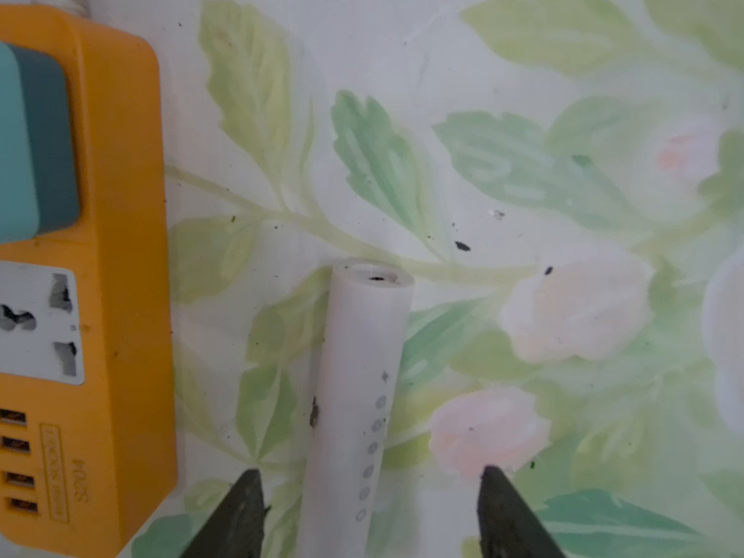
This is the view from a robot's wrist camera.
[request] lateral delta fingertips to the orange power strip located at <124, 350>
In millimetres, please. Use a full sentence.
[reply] The side-to-side move that centers the gripper on the orange power strip located at <124, 350> is 78 millimetres to the left.
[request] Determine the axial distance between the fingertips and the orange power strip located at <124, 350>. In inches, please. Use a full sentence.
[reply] Depth-wise, along the approach, the orange power strip located at <124, 350> lies in front of the fingers by 1.7 inches.
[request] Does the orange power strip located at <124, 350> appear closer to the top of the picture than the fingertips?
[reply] Yes.
